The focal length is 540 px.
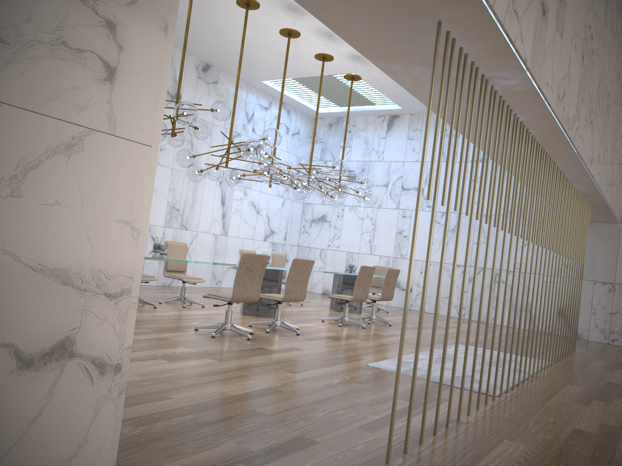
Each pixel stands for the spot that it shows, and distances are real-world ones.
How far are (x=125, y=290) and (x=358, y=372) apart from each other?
4.37m

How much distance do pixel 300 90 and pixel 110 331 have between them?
13.7 m

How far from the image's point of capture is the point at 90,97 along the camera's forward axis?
3.20 ft

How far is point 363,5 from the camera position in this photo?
303 cm

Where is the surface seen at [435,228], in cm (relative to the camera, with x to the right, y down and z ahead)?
(307, -11, 1332)

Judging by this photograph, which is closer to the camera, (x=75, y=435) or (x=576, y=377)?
(x=75, y=435)

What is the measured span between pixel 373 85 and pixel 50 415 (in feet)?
38.8

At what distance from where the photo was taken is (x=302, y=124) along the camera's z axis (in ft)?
49.9

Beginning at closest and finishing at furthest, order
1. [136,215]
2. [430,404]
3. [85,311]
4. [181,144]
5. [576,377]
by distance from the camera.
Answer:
[85,311]
[136,215]
[430,404]
[576,377]
[181,144]

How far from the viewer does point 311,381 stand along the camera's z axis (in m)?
4.56

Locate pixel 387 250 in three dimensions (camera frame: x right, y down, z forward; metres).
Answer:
(1.99, 0.45, 13.96)

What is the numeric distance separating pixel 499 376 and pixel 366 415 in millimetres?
2587

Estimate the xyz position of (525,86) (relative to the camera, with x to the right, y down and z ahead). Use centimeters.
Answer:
(158, -108, 398)

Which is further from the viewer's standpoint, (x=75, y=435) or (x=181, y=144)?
(x=181, y=144)

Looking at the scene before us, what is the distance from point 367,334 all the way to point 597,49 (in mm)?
4724

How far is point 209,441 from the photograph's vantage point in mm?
2910

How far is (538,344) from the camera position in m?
9.42

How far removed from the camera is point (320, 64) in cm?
1114

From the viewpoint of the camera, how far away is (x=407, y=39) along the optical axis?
3.42 m

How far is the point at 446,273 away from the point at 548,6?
959 centimetres

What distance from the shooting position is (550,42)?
163 inches

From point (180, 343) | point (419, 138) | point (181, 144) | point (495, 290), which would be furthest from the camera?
point (419, 138)
